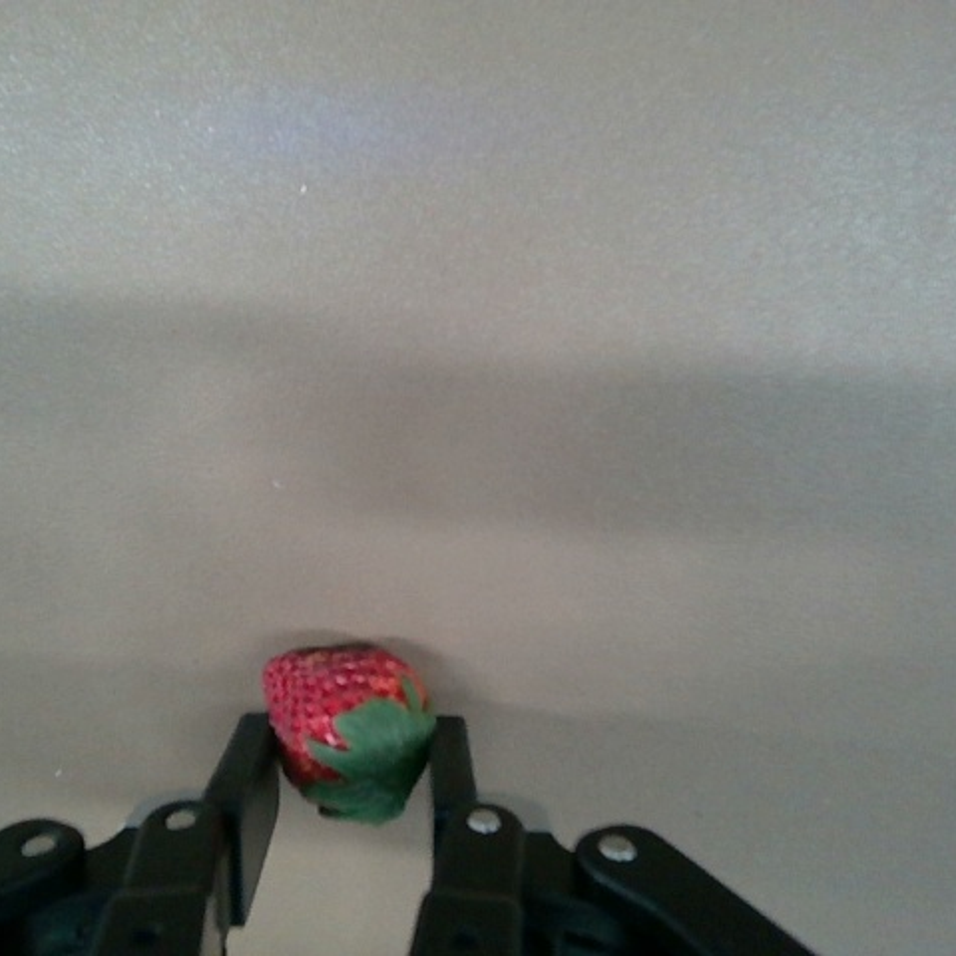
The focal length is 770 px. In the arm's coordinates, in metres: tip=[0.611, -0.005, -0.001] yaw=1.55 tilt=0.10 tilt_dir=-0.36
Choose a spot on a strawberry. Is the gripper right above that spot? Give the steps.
Strawberry: pixel (351, 717)
Spot straight below the gripper: (356, 761)
Error right in the image ≈ 0.002 m
Error up in the image ≈ 0.020 m
Image right, in the arm's axes = (cos(yaw), sin(yaw)) = (cos(1.55), sin(1.55)) = (0.021, 1.000)
Image up, in the arm's axes = (-sin(yaw), cos(yaw)) = (-1.000, 0.021)
Move = error right * image right + error up * image up = 0.002 * (0.021, 1.000) + 0.020 * (-1.000, 0.021) = (-0.020, 0.002) m
Goal = tip + move = (0.611, -0.005) + (-0.020, 0.002) = (0.591, -0.003) m
Distance to move = sqrt((-0.020)^2 + 0.002^2) = 0.02010 m
Lined up (within 0.02 m)? 0.02010 >= 0.02, so no
